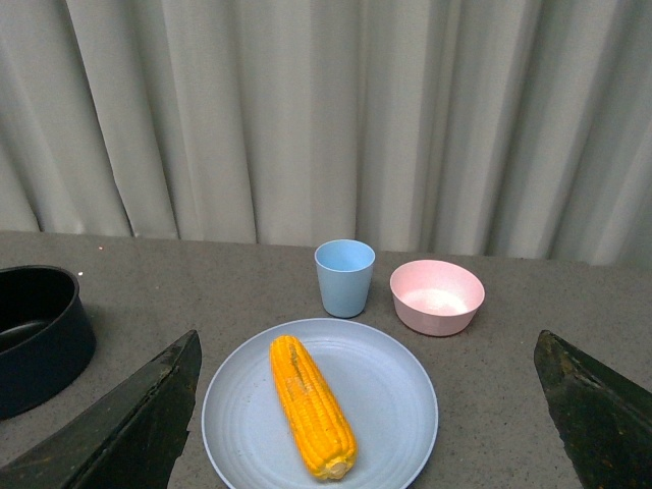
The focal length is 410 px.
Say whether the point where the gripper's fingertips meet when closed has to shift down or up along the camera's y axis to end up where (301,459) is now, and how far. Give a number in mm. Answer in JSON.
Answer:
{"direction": "down", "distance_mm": 167}

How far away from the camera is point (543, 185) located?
616 millimetres

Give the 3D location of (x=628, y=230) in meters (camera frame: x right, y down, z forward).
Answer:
(0.464, -0.029, 0.618)

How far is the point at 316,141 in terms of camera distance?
0.595 metres

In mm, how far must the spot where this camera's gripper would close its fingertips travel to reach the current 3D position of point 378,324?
438

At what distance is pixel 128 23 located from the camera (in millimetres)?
546

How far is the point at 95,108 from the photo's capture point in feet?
2.026

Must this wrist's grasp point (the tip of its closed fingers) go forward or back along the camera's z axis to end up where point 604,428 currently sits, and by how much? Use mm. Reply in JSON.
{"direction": "back", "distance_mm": 23}

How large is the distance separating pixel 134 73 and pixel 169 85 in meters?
0.047

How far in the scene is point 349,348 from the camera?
477mm

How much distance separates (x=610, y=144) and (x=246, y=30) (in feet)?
1.787

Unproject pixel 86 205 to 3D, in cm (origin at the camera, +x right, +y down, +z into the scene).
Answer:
(-42.0, -7.7, 70.4)

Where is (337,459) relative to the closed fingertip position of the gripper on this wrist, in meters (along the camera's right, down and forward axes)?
(0.001, 0.147, 0.224)

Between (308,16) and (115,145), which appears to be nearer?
(308,16)

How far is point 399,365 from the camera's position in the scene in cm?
44.2

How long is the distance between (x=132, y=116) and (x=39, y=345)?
0.352 metres

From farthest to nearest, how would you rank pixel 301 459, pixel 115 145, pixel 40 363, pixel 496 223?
pixel 496 223 > pixel 115 145 > pixel 40 363 > pixel 301 459

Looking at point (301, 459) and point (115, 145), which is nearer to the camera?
point (301, 459)

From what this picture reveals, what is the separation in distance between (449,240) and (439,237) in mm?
18

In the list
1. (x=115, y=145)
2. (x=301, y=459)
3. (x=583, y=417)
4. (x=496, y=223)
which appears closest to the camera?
(x=583, y=417)

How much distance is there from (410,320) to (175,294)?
1.094 ft

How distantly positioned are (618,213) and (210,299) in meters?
0.618

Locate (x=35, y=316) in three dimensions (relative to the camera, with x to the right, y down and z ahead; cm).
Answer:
(-37.6, 8.6, 51.8)

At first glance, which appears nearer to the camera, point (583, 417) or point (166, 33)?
point (583, 417)

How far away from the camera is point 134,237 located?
730mm

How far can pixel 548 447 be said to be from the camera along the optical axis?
376mm

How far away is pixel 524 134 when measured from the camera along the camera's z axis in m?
0.607
